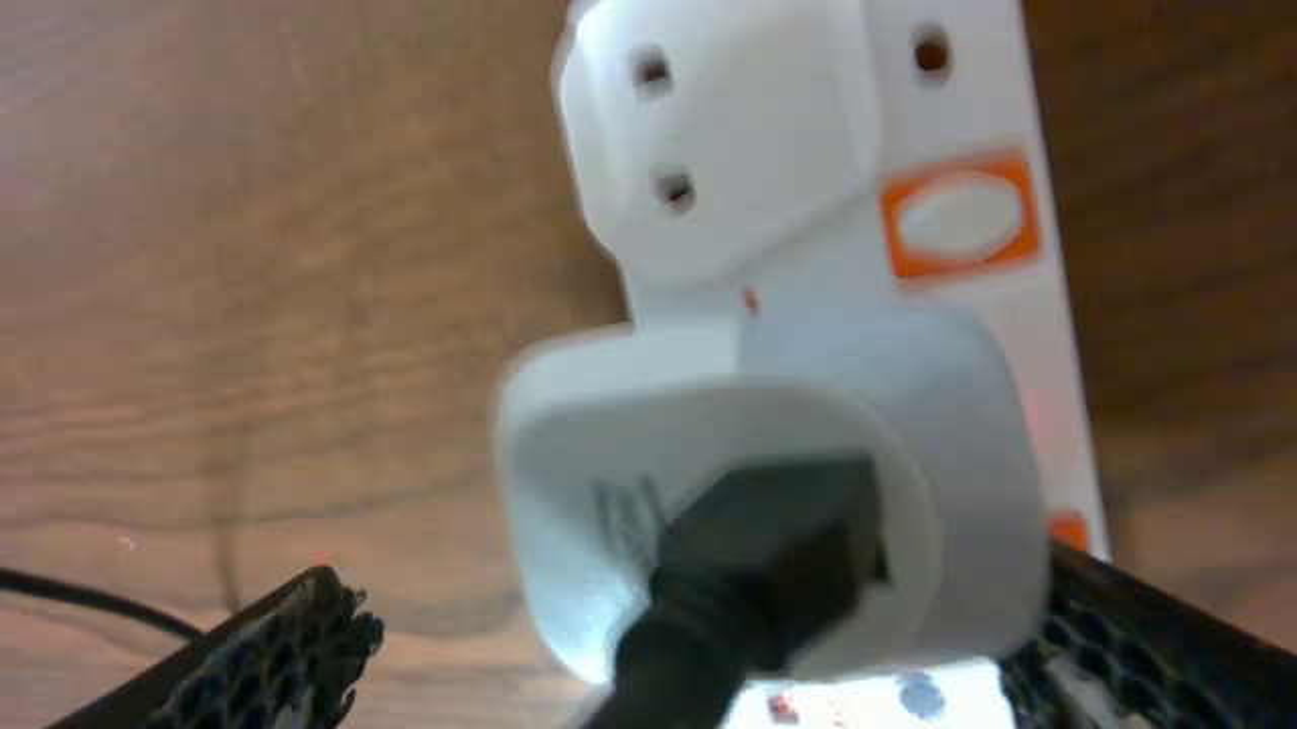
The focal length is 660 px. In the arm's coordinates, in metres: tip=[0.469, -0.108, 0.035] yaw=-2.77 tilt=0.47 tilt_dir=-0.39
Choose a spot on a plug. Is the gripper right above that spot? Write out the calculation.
Plug: pixel (718, 94)
Where the gripper would land: (641, 602)
Offset right in the picture ≈ 0.006 m
Offset up in the picture ≈ 0.074 m
Picture right, in the arm's axes = (cos(yaw), sin(yaw)) = (cos(-2.77), sin(-2.77)) = (-0.932, -0.363)
Picture up, in the arm's axes = (-sin(yaw), cos(yaw)) = (0.363, -0.932)
Move = offset right · picture right + offset up · picture up = 0.006 · (-0.932, -0.363) + 0.074 · (0.363, -0.932) = (0.021, -0.071) m
New position = tip + move = (0.469, -0.108) + (0.021, -0.071) = (0.490, -0.179) m
Distance to move = √(0.021² + (-0.071)²) = 0.074 m
Lined up (within 0.02 m)? 0.074 ≥ 0.02, so no
